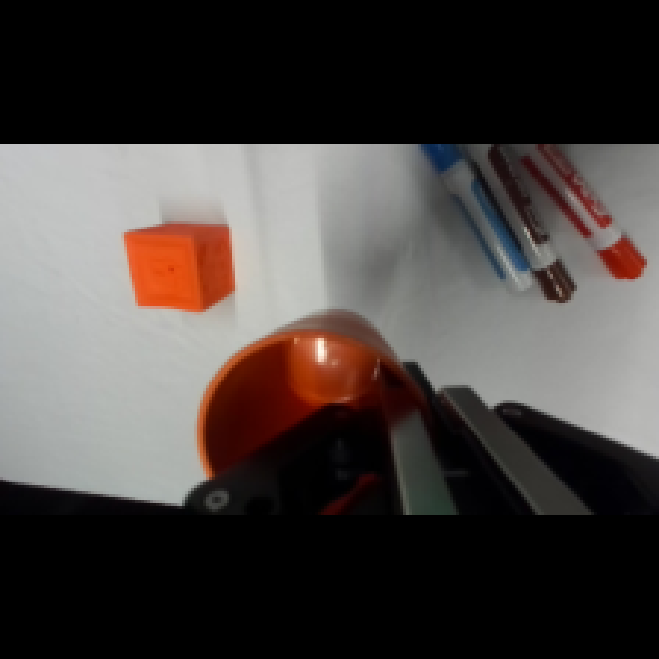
The depth at pixel (16, 245) is 0.339 metres.
Of pixel (578, 210) and pixel (177, 230), the one sitting further away is pixel (177, 230).
Along the camera's viewing axis, pixel (401, 348) is 0.295 metres out.
Between pixel (163, 298) and pixel (531, 172), the nearer to the camera turns out to be pixel (531, 172).
